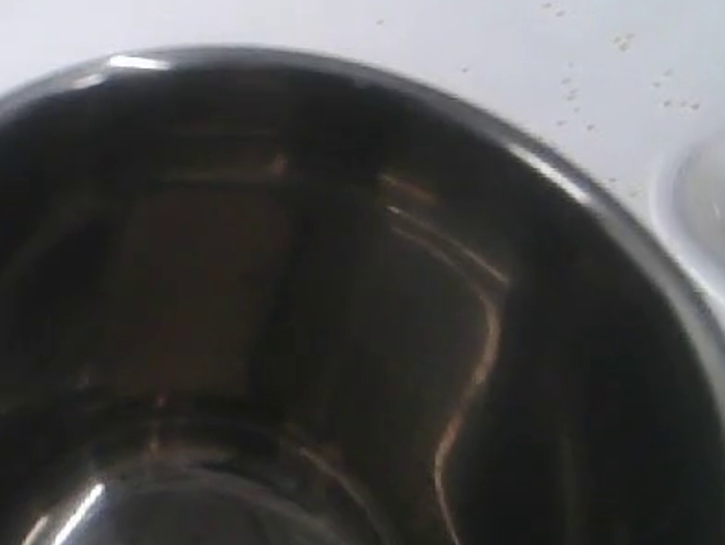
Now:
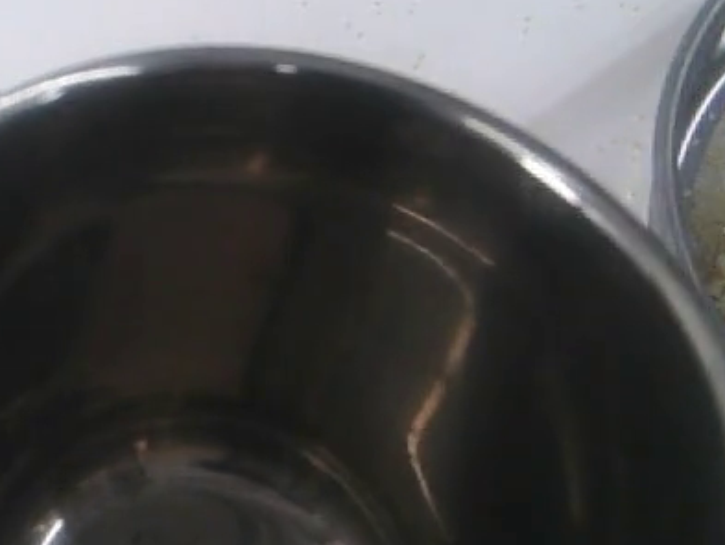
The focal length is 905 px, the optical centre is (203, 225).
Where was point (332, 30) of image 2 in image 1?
[527, 12]
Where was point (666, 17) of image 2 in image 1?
out of view
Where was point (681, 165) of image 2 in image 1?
out of view
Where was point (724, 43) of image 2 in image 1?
out of view
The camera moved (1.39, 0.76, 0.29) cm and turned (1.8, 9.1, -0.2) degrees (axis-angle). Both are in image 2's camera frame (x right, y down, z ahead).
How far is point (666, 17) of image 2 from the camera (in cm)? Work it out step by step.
In image 1: out of view, so can't triangulate
Depth ~ 29.9 cm
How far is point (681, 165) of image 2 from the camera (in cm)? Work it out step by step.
In image 1: out of view, so can't triangulate
Depth ~ 24.8 cm
